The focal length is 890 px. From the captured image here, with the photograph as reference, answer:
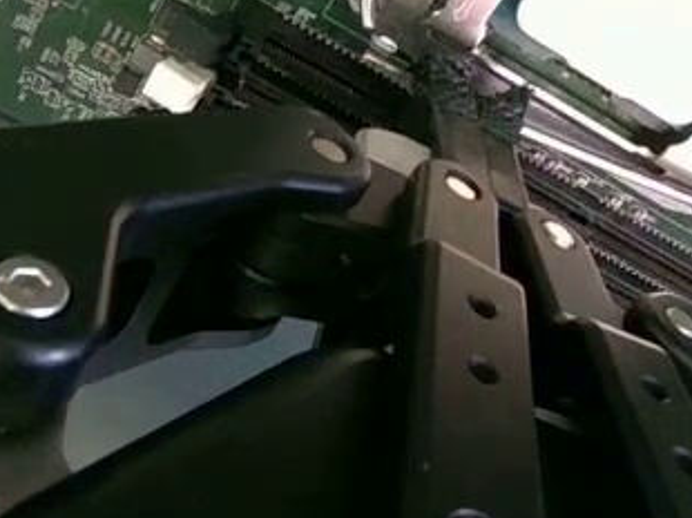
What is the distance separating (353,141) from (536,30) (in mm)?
44

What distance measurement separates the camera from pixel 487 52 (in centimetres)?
14.7

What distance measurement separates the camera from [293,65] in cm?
15.2

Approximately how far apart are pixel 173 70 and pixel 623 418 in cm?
8.8

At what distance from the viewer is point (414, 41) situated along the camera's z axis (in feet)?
0.48

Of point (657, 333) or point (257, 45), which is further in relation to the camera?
point (257, 45)

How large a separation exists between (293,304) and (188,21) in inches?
2.04

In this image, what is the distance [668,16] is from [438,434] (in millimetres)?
93

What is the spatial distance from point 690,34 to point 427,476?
10.0cm

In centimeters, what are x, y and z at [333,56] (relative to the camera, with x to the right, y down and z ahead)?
(-0.2, -3.5, 15.3)

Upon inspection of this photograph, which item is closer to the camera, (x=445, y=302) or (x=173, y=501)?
(x=173, y=501)

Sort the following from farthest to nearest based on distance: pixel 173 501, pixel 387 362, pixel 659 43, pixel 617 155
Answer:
pixel 617 155 → pixel 659 43 → pixel 387 362 → pixel 173 501

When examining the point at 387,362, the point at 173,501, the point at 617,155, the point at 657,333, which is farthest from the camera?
the point at 617,155

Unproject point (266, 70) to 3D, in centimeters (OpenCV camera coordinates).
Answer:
(-1.4, -3.3, 15.5)

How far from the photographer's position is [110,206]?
0.09m

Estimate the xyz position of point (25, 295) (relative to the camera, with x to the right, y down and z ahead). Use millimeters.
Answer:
(-26, 3, 73)

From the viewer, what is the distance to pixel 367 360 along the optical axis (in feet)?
0.29

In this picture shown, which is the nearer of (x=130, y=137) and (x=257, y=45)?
(x=130, y=137)

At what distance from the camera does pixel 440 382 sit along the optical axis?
0.08 meters

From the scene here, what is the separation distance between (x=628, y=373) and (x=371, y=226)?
36 millimetres

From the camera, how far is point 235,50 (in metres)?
0.14

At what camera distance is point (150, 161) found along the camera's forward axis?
0.10 metres

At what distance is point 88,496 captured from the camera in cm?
6.5
